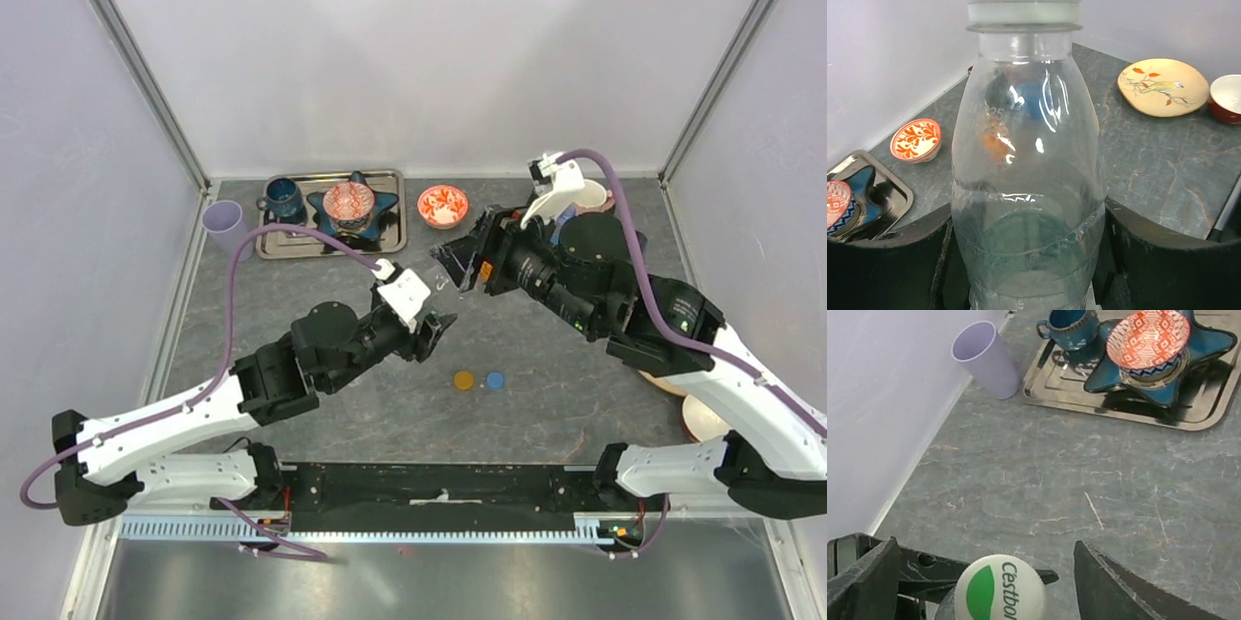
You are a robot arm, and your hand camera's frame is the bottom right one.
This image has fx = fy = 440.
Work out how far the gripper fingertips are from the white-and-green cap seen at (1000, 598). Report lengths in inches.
The white-and-green cap seen at (1000, 598) is 0.8 inches away.
